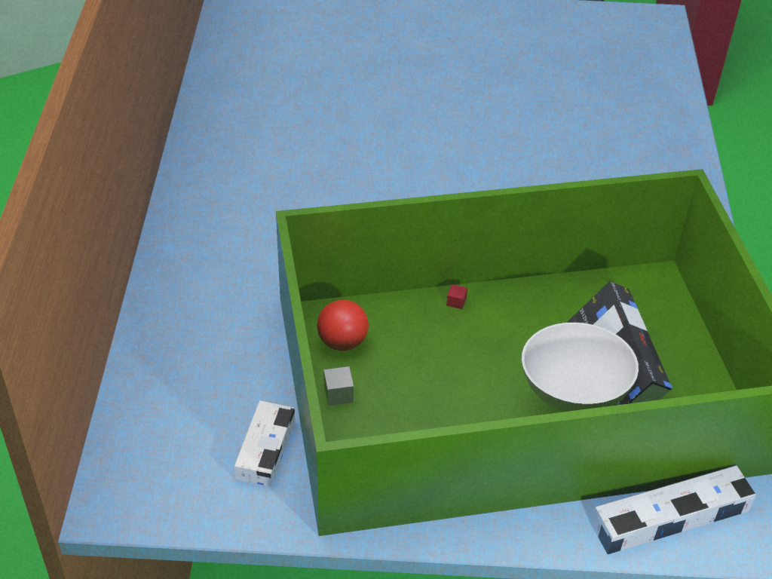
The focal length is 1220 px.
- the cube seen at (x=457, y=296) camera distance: 1.7 m
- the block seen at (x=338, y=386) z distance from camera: 1.6 m
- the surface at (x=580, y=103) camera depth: 2.1 m
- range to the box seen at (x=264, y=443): 1.5 m
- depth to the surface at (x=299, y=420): 1.6 m
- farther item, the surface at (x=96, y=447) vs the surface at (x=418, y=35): the surface at (x=418, y=35)
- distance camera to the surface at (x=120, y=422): 1.6 m
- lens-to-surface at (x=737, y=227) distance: 3.2 m
